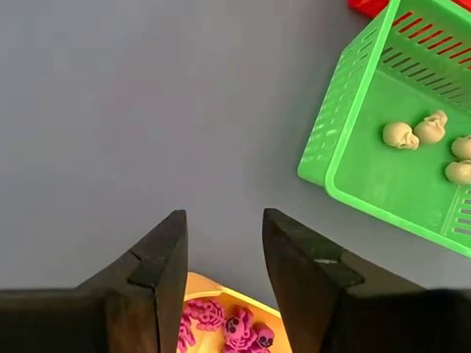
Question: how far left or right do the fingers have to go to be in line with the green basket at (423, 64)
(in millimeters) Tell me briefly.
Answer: It's 131 millimetres right.

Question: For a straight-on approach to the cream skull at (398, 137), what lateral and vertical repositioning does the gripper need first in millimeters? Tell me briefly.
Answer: You'd go 120 millimetres right and 9 millimetres up.

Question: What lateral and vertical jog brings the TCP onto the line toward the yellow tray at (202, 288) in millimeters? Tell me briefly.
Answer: 6 millimetres left and 47 millimetres down.

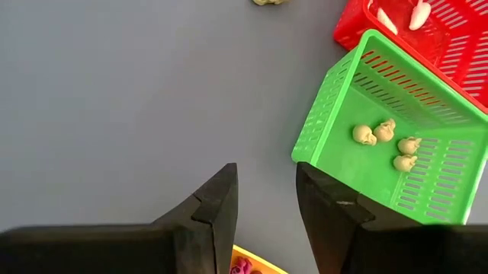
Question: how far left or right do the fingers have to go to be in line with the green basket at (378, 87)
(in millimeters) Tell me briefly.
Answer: It's 110 millimetres right.

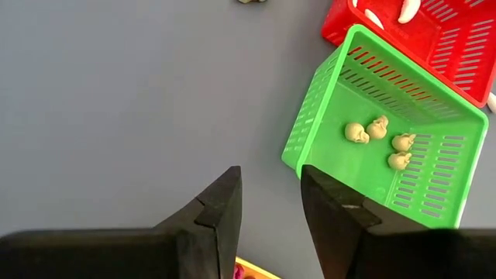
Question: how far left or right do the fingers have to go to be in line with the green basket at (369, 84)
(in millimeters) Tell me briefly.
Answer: It's 96 millimetres right.

